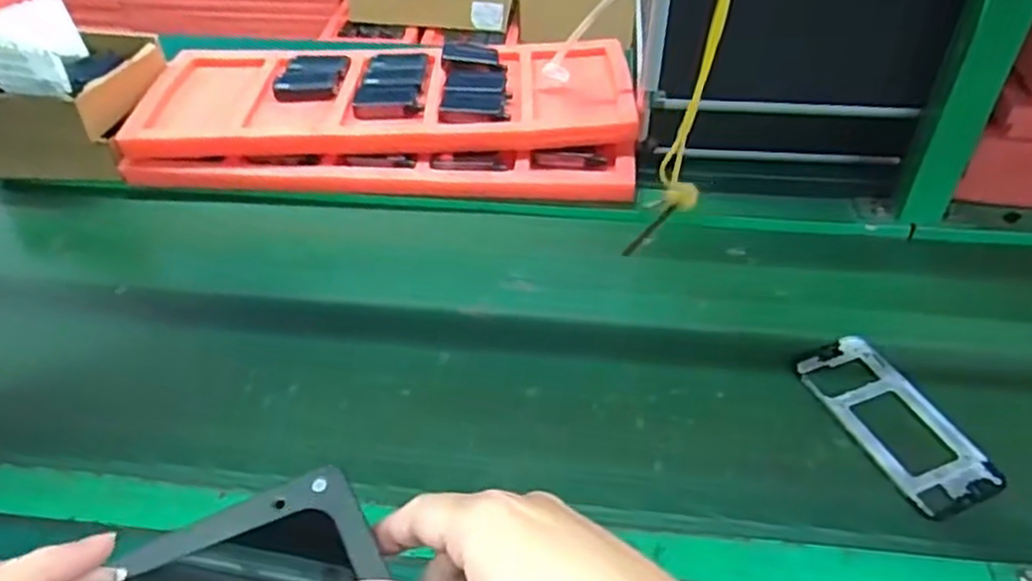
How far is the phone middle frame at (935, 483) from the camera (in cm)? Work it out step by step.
Endpoints: (818, 349), (973, 505)
True span ≈ 16.8 cm
Span in pixels = √((973 − 818)² + (505 − 349)²) = 220 px
Focal length ≈ 720 px
Depth = focal length × true span ÷ span in pixels = 720 × 16.8 ÷ 220 = 55.0 cm
